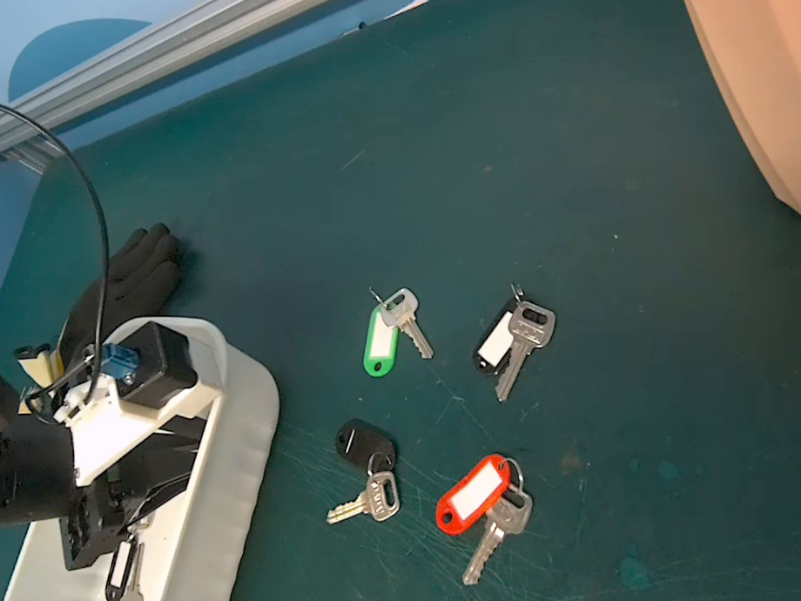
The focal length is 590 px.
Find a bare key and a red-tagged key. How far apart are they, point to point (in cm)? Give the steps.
Bare key: at (533, 320), depth ≈ 33.3 cm
Red-tagged key: at (468, 501), depth ≈ 31.5 cm
Difference across the image ≈ 10.0 cm
Depth difference = 33.3 - 31.5 = 1.8 cm
Straight-line distance = sqrt(difference across the image^2 + depth difference^2) = sqrt(10.0^2 + 1.8^2) = 10.2 cm
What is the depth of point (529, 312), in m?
0.337
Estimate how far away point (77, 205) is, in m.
0.730
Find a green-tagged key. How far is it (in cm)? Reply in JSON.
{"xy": [381, 334], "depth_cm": 38.8}
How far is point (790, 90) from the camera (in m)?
0.186
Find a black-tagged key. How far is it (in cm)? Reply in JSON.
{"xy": [364, 446], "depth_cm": 36.6}
